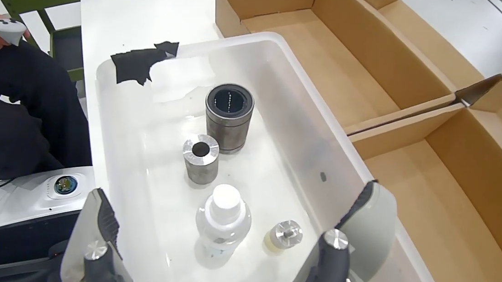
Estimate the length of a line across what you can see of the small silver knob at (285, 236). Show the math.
Real size ≈ 2.4 cm
Opposite edges: (281, 222), (290, 248)
Size in pixels = √((290 − 281)² + (248 − 222)²) = 28 px
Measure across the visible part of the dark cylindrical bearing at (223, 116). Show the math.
Real size ≈ 4.7 cm
Opposite edges: (205, 112), (249, 123)
Size in pixels = √((249 − 205)² + (123 − 112)²) = 45 px
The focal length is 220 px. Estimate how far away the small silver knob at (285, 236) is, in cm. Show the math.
Distance = focal length × real size ÷ size in pixels = 220 × 2.4 ÷ 28 = 18.9 cm
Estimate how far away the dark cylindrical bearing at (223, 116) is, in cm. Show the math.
Distance = focal length × real size ÷ size in pixels = 220 × 4.7 ÷ 45 = 23.0 cm
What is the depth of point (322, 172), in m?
0.211
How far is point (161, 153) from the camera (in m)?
0.274
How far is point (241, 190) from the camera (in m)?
0.260
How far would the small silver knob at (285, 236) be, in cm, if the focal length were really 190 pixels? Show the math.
Distance = focal length × real size ÷ size in pixels = 190 × 2.4 ÷ 28 = 16.3 cm
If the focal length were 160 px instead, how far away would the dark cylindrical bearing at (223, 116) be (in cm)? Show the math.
Distance = focal length × real size ÷ size in pixels = 160 × 4.7 ÷ 45 = 16.7 cm
